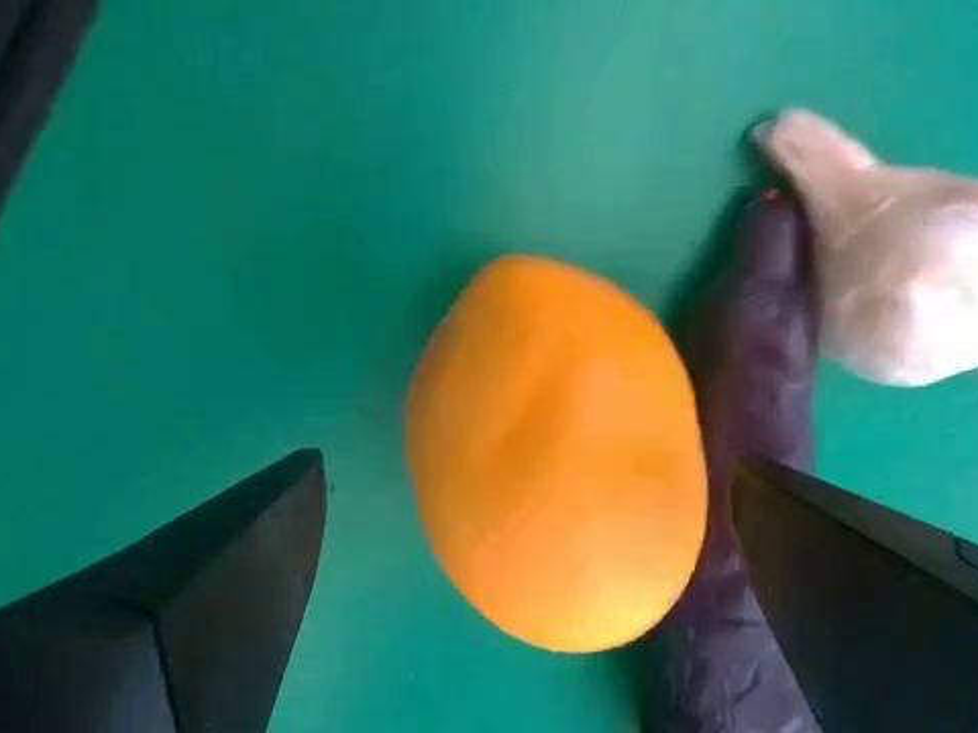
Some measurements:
- Check whether the white garlic bulb @ (x=926, y=245) lies right of the TCP. (Y/N)
= Y
- Find the distance between the white garlic bulb @ (x=926, y=245) and the camera. Report lengths in centimeters. Just the number.
= 12.1
- Would the tool's pointing direction hit within 2.8 centimeters of the dark purple eggplant @ (x=752, y=408)? (Y/N)
= N
- How far forward along the gripper's pointing direction does the dark purple eggplant @ (x=752, y=408) sit relative to the gripper's fingertips, in centimeters? Just the number.
= 3.3
- The orange round fruit @ (x=559, y=448): how do the jaws need to move on all three axes to get there, in centimeters? Just the number. Positive means right and up and forward.
= (0.4, 0.7, -0.1)
